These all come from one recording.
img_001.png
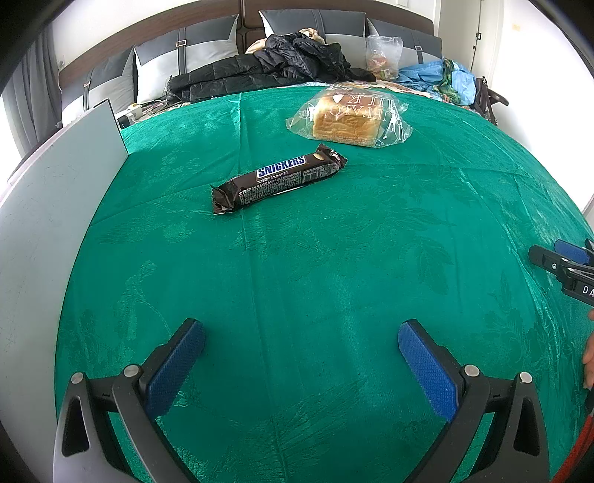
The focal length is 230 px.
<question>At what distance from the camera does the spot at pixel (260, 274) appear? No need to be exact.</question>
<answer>13 centimetres</answer>
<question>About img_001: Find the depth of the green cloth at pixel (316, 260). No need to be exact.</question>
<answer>13 centimetres</answer>
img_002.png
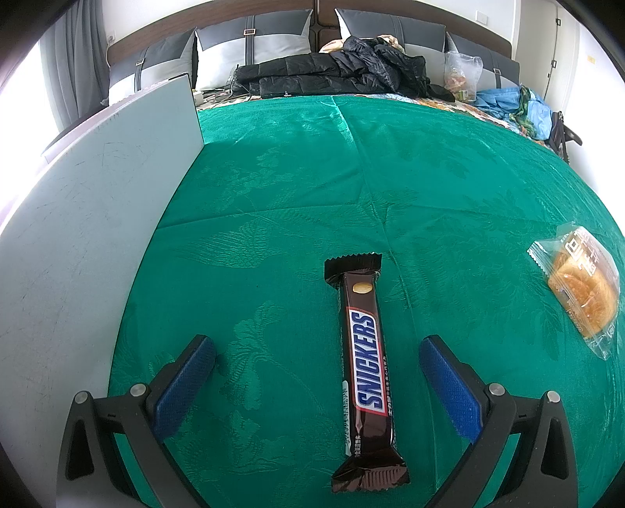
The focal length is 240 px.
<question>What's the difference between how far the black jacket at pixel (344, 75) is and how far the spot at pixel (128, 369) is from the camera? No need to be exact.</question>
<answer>55 centimetres</answer>
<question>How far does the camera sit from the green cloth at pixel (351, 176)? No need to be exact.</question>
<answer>19 centimetres</answer>
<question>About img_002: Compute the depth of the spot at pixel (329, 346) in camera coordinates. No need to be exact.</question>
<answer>11 centimetres</answer>
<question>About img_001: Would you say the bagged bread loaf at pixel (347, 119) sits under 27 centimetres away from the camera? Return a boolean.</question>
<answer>true</answer>
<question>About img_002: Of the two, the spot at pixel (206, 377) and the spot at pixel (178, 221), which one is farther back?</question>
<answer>the spot at pixel (178, 221)</answer>
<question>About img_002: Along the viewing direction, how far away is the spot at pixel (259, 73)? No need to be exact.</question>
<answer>62 centimetres</answer>
